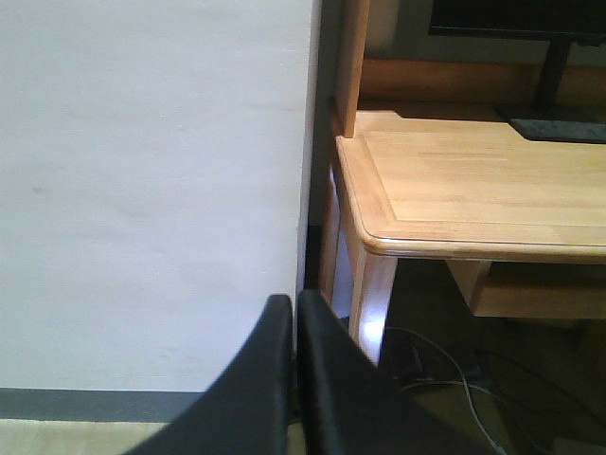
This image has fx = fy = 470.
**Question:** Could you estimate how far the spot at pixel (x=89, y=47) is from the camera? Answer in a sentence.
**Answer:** The z-distance from the camera to the spot at pixel (x=89, y=47) is 68.5 centimeters.

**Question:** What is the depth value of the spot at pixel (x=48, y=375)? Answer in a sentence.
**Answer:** Seen from the camera, the spot at pixel (x=48, y=375) lies at a depth of 102.8 centimeters.

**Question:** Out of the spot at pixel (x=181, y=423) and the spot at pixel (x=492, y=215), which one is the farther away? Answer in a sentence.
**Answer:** Of the spot at pixel (x=181, y=423) and the spot at pixel (x=492, y=215), the one farther from the camera is the spot at pixel (x=492, y=215).

